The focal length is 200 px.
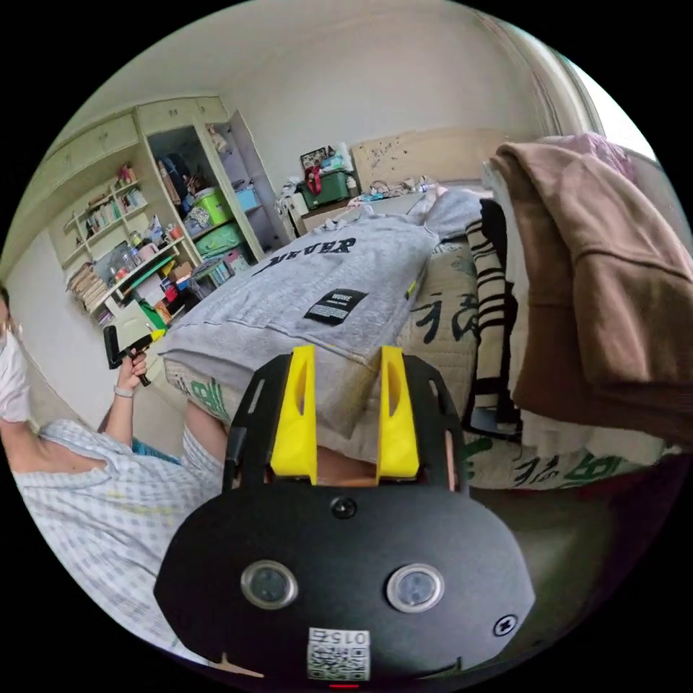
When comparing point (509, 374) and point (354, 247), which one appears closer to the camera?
point (509, 374)

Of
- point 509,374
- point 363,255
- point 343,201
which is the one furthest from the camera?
point 343,201

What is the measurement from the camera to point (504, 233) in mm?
222

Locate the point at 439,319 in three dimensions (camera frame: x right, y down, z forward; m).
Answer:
(0.125, -0.042, 0.254)

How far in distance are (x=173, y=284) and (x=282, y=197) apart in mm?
1771

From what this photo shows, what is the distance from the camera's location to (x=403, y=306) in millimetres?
286

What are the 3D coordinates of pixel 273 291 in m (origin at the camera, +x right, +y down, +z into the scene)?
(-0.170, -0.136, 0.444)

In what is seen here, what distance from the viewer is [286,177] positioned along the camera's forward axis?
222.2cm

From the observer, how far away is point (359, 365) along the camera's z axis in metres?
0.230

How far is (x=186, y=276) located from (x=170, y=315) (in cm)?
54.1

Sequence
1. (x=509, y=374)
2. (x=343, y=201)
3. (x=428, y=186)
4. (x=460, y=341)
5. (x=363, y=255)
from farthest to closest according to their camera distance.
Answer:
1. (x=343, y=201)
2. (x=428, y=186)
3. (x=363, y=255)
4. (x=460, y=341)
5. (x=509, y=374)

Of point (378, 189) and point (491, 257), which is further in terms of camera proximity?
point (378, 189)

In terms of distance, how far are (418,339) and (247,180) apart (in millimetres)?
3759

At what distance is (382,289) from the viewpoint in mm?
320

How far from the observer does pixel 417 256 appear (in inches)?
14.42

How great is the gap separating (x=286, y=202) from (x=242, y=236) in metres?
0.866

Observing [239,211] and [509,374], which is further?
[239,211]

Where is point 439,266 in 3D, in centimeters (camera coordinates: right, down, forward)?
(18.8, -17.1, 36.6)

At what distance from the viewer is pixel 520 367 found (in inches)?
4.62

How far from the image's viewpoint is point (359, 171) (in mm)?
1950

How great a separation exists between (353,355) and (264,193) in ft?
11.584

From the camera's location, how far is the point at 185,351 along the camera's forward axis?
0.419 meters

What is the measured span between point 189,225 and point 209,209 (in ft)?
1.167
